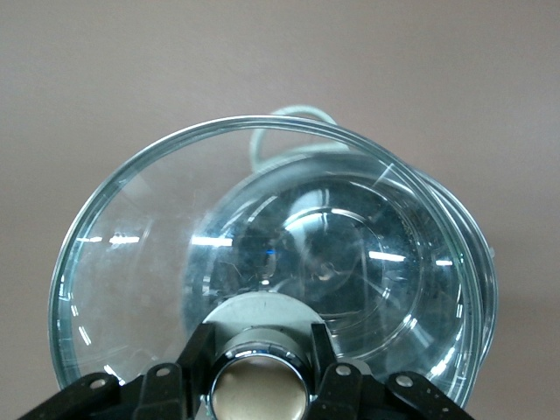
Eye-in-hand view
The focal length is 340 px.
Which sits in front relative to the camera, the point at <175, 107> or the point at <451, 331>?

point at <451, 331>

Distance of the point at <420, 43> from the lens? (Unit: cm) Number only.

34.9

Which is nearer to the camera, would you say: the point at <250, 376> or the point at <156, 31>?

point at <250, 376>

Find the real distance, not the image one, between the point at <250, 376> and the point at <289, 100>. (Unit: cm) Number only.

29.5

